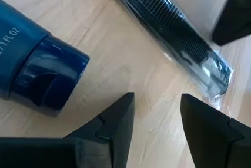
Prompt: Where does the navy tube at <2, 54> sit, left or right, with respect to the gripper?
Response: left

Prompt: Does the hand have to go higher or lower in its camera image to point at the navy tube at <2, 54>?
Response: up

Prompt: If I'm looking through this camera, how far away is the navy tube at <2, 54> in mm?
Response: 65 mm

